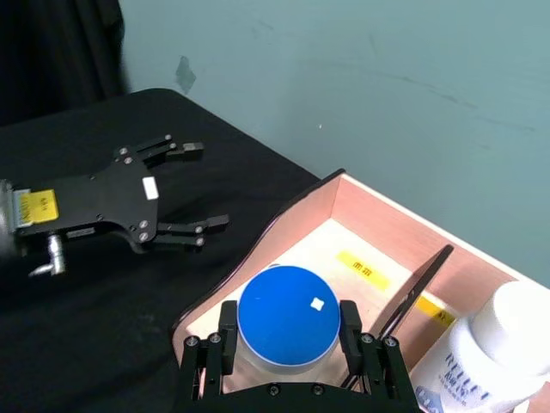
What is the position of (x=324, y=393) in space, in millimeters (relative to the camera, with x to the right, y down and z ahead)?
(17, 61, 109)

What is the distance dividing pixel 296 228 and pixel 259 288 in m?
0.134

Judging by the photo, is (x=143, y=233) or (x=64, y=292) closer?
(x=143, y=233)

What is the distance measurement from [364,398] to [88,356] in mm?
285

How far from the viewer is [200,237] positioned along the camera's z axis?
0.268 meters

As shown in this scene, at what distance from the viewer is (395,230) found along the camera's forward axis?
11.26 inches

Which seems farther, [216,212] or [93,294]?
[216,212]

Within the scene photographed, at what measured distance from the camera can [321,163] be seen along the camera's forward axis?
0.524 m

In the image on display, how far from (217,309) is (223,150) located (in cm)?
35.9

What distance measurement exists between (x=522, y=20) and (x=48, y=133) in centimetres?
65.0

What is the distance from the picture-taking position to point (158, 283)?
0.364m

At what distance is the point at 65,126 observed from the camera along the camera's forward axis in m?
0.582

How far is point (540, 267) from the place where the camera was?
36.6cm

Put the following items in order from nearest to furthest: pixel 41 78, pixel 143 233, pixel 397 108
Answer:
1. pixel 143 233
2. pixel 397 108
3. pixel 41 78

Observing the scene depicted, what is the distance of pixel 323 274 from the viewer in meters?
0.286

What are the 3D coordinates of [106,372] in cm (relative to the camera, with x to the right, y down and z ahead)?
(-14.5, 14.5, 29.2)

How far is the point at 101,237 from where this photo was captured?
0.406 m

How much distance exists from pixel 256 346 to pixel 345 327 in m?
0.041

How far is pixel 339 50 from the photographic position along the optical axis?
41.5cm

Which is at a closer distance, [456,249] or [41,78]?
[456,249]

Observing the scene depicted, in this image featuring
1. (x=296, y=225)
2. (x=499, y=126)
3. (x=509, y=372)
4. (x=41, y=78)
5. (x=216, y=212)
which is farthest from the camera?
(x=41, y=78)

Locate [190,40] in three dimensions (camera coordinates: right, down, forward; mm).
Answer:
(-150, -302, 609)

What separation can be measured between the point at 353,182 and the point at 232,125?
39.1 cm
